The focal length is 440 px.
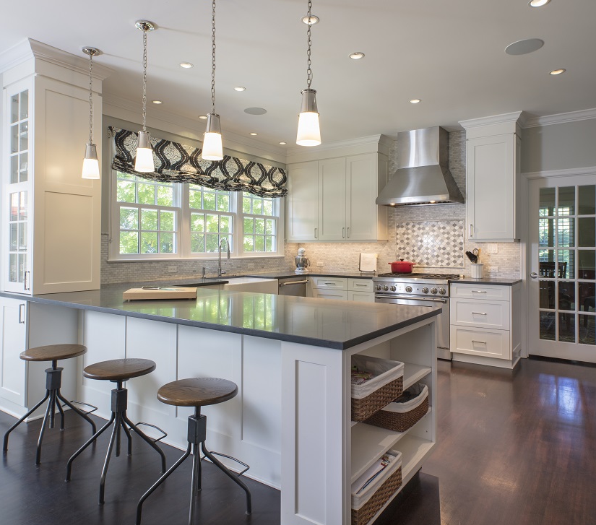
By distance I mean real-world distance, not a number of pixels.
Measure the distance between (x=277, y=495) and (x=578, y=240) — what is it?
168 inches

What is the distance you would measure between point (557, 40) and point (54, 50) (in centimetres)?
362

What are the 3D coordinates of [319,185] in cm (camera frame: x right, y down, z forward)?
(31, -112, 629)

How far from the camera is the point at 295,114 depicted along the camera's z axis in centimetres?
478

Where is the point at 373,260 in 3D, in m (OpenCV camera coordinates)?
(1.04, -0.03, 6.09)

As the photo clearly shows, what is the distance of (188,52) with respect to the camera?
10.7 feet

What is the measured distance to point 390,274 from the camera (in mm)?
5545

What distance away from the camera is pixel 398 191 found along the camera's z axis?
5.51 m

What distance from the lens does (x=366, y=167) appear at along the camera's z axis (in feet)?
19.2

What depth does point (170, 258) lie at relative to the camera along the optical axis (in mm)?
4917

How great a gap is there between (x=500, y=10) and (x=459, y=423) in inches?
107

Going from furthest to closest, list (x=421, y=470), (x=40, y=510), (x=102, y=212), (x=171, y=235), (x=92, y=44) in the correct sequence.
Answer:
(x=171, y=235) > (x=102, y=212) > (x=92, y=44) > (x=421, y=470) > (x=40, y=510)

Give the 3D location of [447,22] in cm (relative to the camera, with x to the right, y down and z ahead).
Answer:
(97, -156, 283)

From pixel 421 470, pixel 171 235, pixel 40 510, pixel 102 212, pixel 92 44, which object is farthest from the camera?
pixel 171 235

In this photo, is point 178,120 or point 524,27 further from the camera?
point 178,120

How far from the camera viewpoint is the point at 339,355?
1659 mm

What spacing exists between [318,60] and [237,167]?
97.8 inches

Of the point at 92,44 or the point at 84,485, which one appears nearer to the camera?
the point at 84,485

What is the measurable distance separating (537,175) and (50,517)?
523 centimetres

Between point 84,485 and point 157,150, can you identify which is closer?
point 84,485

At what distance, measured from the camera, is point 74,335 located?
11.0 feet

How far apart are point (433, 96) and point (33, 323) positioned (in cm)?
397

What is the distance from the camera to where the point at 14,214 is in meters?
3.35
